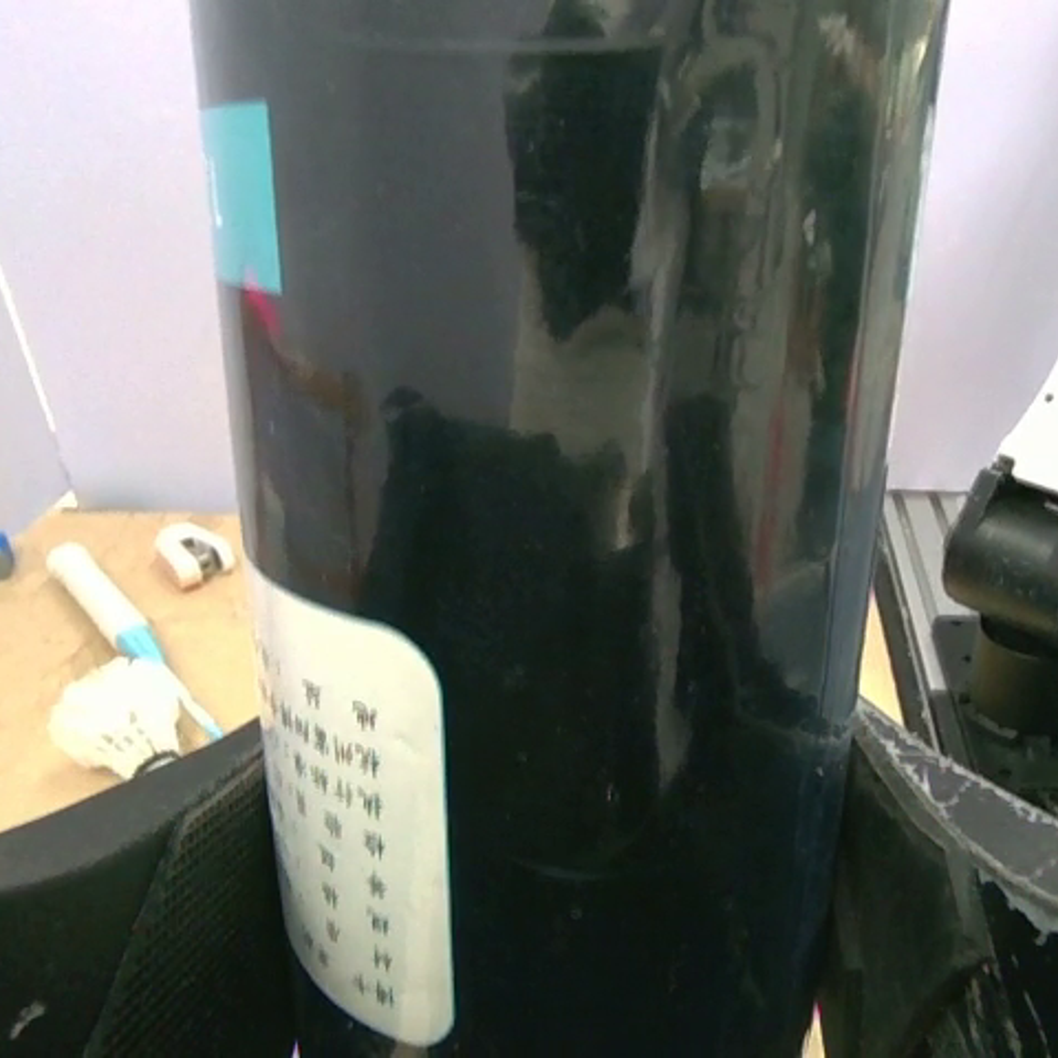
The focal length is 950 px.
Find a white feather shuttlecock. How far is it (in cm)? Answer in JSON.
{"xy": [117, 706], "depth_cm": 50.2}
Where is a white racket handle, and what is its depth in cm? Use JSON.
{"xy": [73, 567], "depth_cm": 68.6}
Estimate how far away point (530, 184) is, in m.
0.061
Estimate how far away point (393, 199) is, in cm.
6.2
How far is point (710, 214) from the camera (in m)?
0.063
